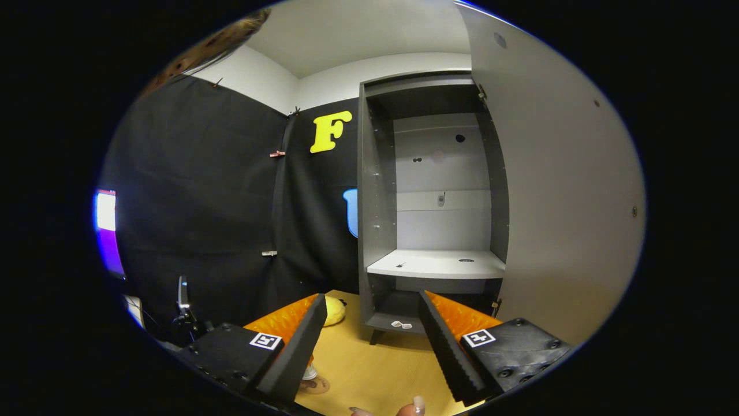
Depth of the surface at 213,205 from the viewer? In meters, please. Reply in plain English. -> The surface at 213,205 has a depth from the camera of 0.697 metres.
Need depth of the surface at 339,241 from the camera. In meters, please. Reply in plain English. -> The distance from the camera to the surface at 339,241 is 0.942 metres.
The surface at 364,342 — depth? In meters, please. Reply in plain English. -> In camera coordinates, the surface at 364,342 has a depth of 0.484 metres.
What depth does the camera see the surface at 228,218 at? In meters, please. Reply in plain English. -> From the lens, the surface at 228,218 is about 0.777 metres away.
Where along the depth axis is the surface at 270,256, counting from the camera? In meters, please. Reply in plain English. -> Looking through the camera, the surface at 270,256 is about 0.991 metres away.
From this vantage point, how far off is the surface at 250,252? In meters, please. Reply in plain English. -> The z-distance from the camera to the surface at 250,252 is 0.880 metres.
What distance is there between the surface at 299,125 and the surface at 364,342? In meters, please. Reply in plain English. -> The surface at 299,125 and the surface at 364,342 sit about 1.406 metres from each other.
